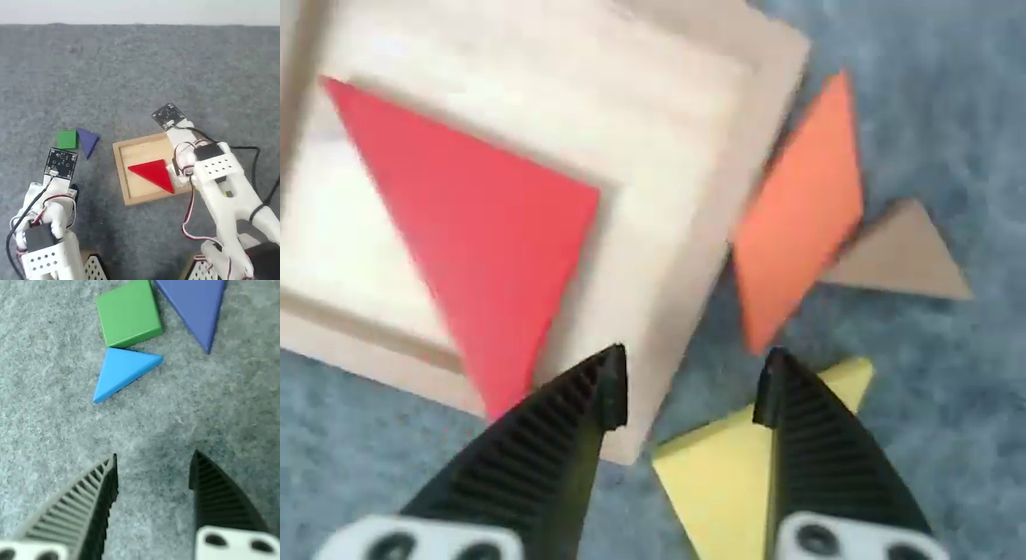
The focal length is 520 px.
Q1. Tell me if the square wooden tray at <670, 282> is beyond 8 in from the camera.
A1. no

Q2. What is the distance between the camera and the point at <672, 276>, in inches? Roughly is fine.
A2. 6 in

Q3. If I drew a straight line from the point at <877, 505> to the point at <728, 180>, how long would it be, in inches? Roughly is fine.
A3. 3 in

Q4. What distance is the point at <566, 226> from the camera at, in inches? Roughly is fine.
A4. 5 in

